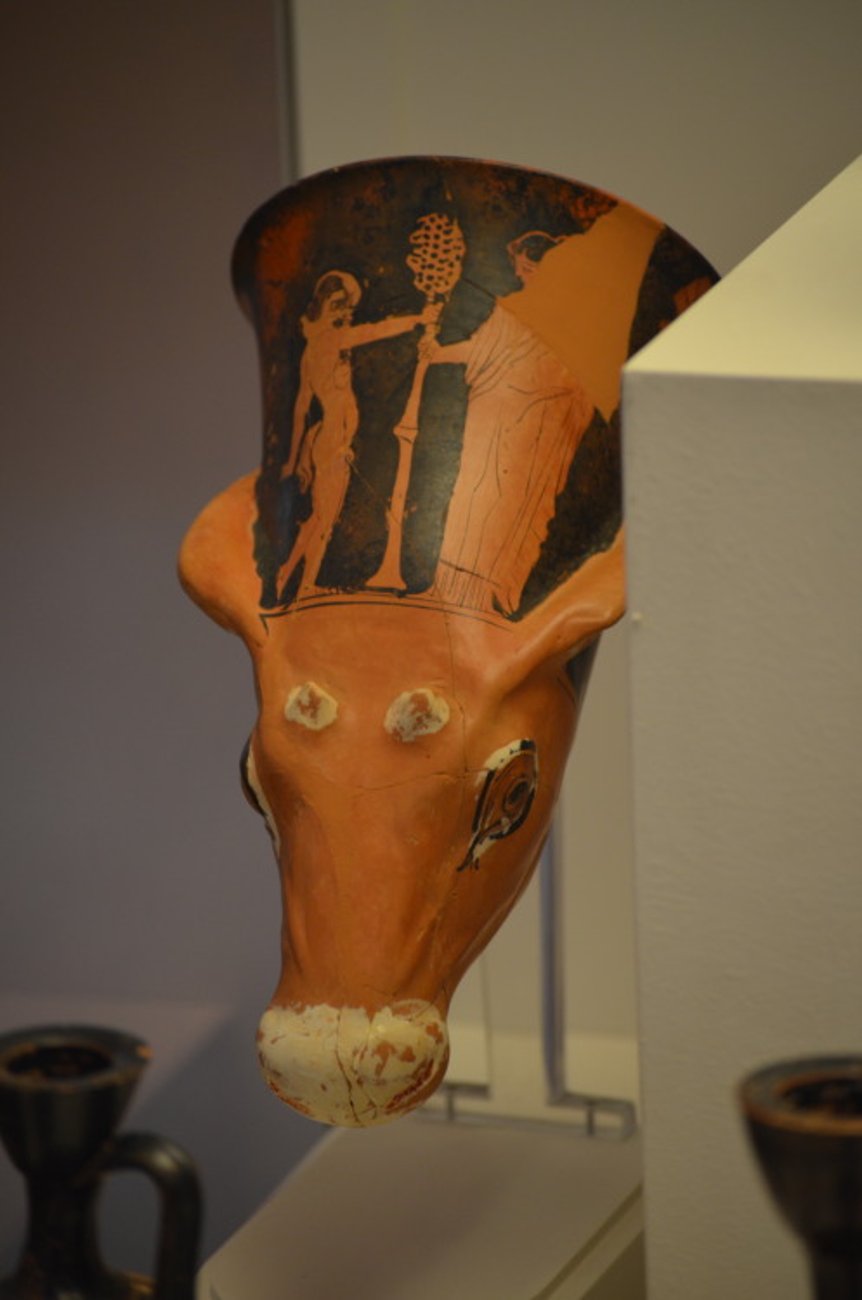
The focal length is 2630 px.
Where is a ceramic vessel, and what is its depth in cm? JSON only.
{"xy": [424, 574], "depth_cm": 51.0}
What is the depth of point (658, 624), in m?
0.453
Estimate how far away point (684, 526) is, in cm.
44.9
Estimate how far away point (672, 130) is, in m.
0.691
